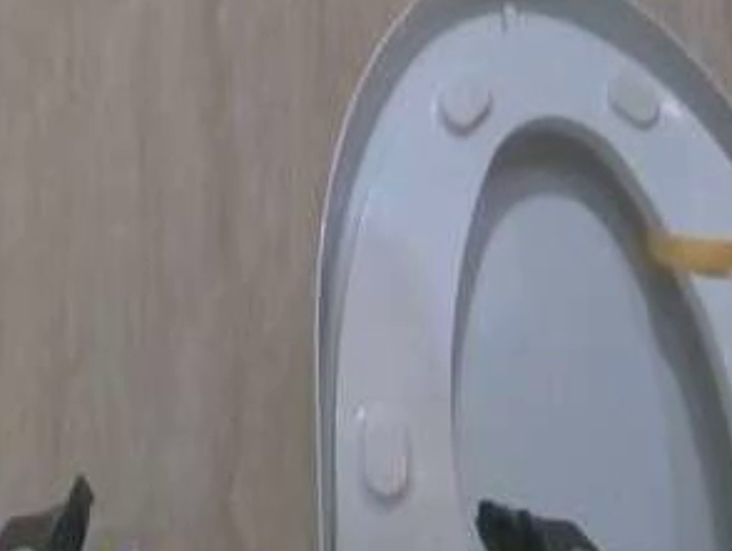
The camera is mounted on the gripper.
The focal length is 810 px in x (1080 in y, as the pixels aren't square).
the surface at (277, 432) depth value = 84.7 centimetres.
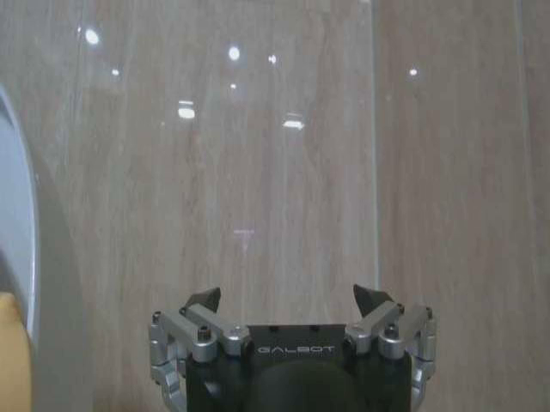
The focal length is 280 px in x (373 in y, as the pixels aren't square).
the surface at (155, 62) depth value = 48.7 centimetres.
